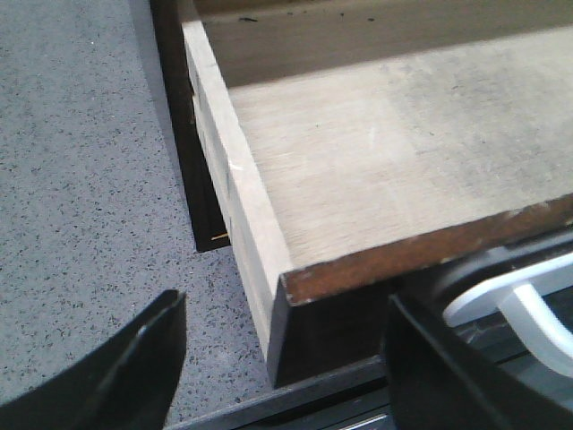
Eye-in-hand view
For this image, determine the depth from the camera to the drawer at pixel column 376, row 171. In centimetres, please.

Estimated at 23.3 centimetres.

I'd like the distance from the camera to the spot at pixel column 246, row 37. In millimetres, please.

That's 291 millimetres.

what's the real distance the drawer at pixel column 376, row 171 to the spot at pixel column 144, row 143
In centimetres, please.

approx 25.1 centimetres

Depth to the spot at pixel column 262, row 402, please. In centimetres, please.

Approximately 27.4 centimetres.

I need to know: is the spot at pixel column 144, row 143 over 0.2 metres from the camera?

Yes

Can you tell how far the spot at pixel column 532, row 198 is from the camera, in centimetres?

Somewhere near 22.7 centimetres.

